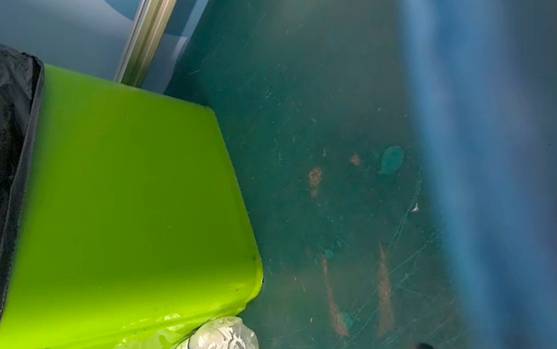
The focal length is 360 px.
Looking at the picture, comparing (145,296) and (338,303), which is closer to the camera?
(145,296)

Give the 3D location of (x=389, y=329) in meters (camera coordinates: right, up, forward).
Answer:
(0.070, -0.095, 0.257)

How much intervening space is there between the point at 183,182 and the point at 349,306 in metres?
0.17

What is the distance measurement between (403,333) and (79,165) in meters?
0.26

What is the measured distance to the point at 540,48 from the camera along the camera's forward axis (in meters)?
0.21

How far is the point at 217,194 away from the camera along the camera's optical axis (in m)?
0.35

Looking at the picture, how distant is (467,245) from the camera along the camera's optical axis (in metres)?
0.23

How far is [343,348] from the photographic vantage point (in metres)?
0.28

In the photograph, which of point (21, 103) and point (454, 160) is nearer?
point (454, 160)

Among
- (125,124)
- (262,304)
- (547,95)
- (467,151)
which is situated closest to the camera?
(547,95)

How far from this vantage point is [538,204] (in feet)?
0.67

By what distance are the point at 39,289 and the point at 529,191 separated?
0.29 metres

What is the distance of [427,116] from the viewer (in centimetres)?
24.7

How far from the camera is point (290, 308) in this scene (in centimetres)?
32.0

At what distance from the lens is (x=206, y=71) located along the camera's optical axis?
451 mm

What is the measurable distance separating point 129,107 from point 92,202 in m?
0.12

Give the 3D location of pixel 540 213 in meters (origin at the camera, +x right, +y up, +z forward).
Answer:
(0.127, -0.018, 0.204)

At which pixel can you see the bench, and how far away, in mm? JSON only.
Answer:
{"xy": [312, 199], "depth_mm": 310}
